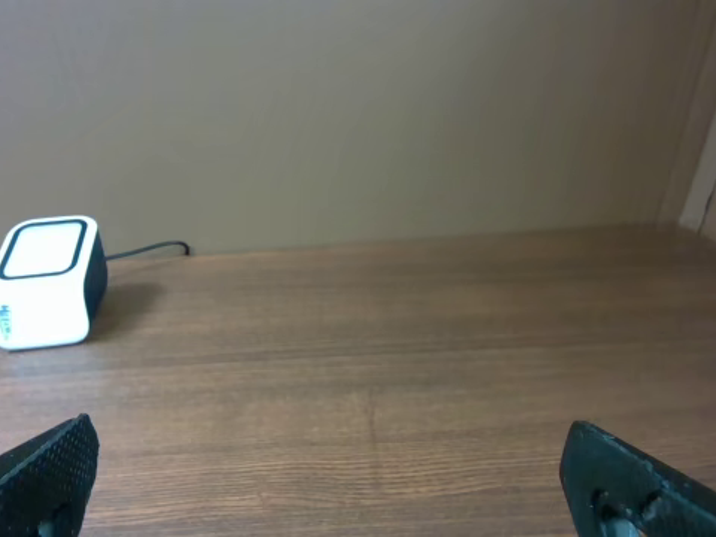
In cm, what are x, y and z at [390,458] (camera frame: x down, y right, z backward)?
(12.5, 2.1, -31.9)

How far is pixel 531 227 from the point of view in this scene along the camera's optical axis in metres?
0.663

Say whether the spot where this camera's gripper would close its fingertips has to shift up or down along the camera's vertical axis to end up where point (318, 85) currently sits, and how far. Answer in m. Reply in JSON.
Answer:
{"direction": "up", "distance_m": 0.241}

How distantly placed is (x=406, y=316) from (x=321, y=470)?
19.7cm

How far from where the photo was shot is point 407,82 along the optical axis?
0.557 m

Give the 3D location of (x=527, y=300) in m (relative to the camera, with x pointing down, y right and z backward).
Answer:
(0.033, 0.171, -0.502)

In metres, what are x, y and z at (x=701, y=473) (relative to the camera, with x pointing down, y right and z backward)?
(0.127, 0.213, -0.311)

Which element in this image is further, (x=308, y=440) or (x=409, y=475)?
(x=308, y=440)

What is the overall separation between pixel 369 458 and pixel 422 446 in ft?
0.124

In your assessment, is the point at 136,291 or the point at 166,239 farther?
the point at 166,239

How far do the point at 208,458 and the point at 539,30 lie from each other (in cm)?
54.9

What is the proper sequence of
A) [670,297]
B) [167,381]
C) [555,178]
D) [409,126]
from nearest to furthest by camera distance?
[167,381]
[670,297]
[409,126]
[555,178]

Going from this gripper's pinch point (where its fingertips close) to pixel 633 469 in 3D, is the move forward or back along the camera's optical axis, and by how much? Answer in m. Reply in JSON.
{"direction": "back", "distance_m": 0.018}

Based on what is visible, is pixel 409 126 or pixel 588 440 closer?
pixel 588 440

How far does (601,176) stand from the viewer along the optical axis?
0.642 metres

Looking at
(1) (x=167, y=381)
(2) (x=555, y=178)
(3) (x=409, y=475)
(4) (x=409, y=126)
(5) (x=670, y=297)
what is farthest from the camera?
(2) (x=555, y=178)

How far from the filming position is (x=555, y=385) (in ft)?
1.258

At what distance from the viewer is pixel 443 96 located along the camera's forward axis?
1.867 ft

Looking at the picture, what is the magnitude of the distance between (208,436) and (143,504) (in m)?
0.061

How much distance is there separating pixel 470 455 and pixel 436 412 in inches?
1.70

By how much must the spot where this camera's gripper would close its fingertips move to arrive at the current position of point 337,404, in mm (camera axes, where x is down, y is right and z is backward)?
(68, -10, -270)

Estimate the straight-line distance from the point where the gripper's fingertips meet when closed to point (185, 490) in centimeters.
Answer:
24.8

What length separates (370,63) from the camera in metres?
0.542

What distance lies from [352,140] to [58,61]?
1.088 ft

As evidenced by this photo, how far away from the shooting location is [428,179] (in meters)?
0.613

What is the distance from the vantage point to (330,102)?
0.554m

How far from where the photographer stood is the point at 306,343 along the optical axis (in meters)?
0.436
